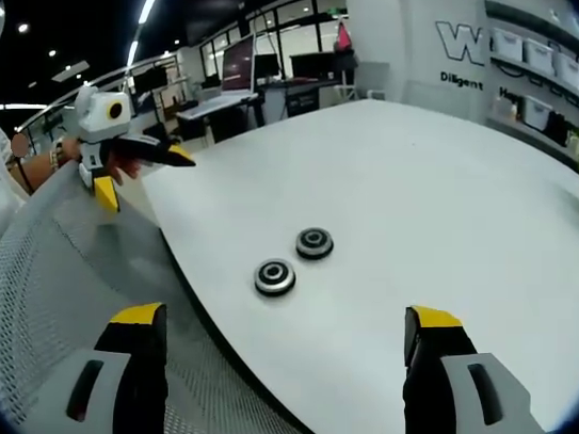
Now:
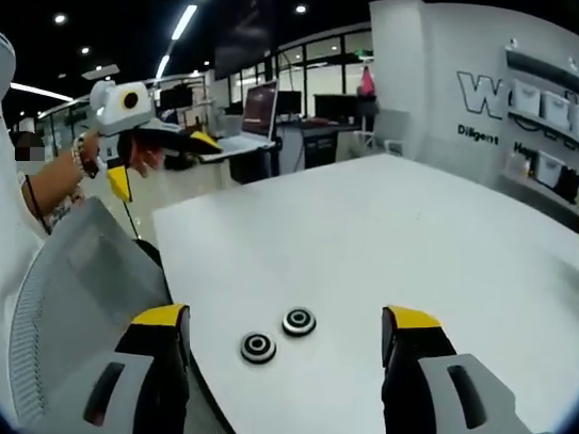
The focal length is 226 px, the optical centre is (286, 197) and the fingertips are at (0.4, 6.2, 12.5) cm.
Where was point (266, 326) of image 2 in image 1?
[279, 253]
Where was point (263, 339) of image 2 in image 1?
[279, 266]
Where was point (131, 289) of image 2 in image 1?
[125, 239]
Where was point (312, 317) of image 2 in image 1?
[329, 236]
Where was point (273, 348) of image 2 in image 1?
[291, 274]
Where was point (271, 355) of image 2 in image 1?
[290, 283]
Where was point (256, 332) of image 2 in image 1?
[269, 260]
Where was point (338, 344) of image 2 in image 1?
[358, 269]
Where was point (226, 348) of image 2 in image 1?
[238, 284]
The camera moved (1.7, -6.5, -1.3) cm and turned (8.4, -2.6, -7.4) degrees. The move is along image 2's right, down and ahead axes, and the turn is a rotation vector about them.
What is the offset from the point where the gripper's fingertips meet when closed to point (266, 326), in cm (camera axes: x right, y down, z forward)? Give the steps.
Match in image 1: (279, 253)
Lens distortion: too large to triangulate
Depth ≈ 26.9 cm
Right of the camera ≈ -2.7 cm
Down from the camera ≈ 17.4 cm
Offset = (right, down, depth) − fingertips = (-2.7, 17.4, 26.9) − (0.4, 6.2, 12.5) = (-3.1, 11.2, 14.4) cm
Is that point where the fingertips would close? no
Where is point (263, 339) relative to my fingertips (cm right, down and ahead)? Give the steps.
Match in image 1: (279, 266)
Lens distortion: too large to triangulate
Depth ≈ 23.2 cm
Right of the camera ≈ -2.7 cm
Down from the camera ≈ 17.0 cm
Offset = (right, down, depth) − fingertips = (-2.7, 17.0, 23.2) − (0.4, 6.2, 12.5) = (-3.1, 10.8, 10.7) cm
Is that point where the fingertips would close? no
